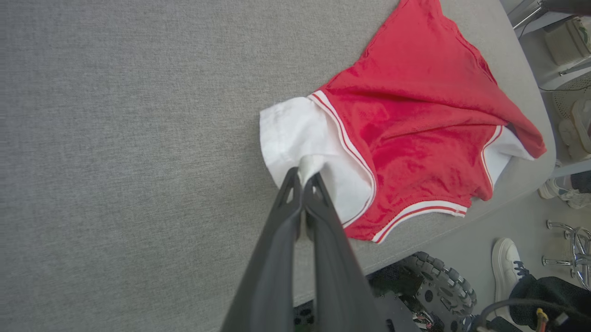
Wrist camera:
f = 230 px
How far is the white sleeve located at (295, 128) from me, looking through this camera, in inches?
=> 7.2
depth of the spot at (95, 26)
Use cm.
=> 16.3
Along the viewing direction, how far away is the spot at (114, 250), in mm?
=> 152
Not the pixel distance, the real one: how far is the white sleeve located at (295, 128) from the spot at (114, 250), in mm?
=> 158
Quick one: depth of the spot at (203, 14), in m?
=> 0.195
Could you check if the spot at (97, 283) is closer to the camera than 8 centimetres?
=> No
